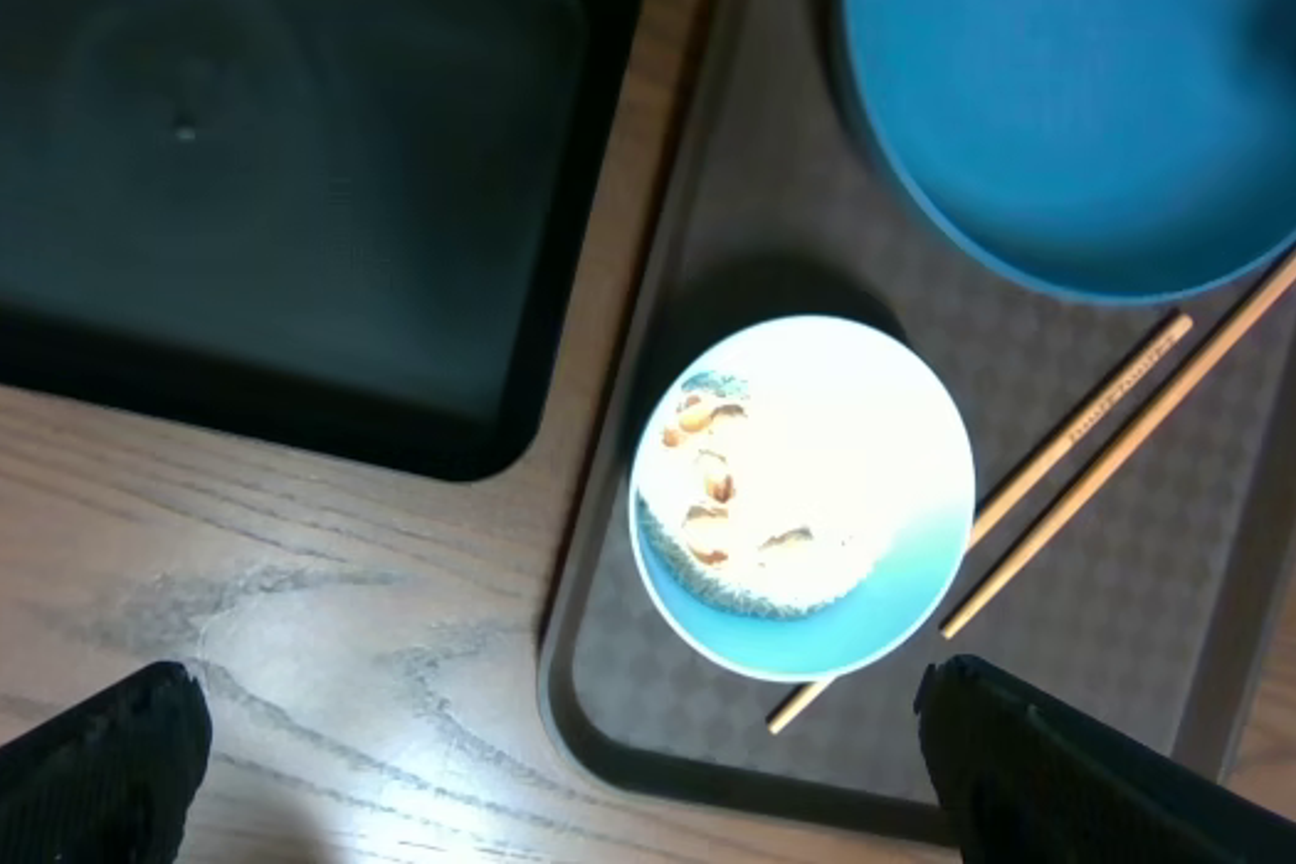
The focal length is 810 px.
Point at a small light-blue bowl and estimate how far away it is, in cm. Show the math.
Position in the image: (882, 398)
Edge pixels: (801, 317), (801, 680)
Span in pixels = 680 - 317 = 363 px
Actual span ≈ 12.3 cm
Distance from the camera = focal length · actual span / span in pixels = 810 · 12.3 / 363 = 27.4 cm
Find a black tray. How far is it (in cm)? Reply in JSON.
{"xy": [191, 198], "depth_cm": 26.8}
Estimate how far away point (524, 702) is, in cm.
30.2
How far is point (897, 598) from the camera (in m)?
0.28
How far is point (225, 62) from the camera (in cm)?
26.7
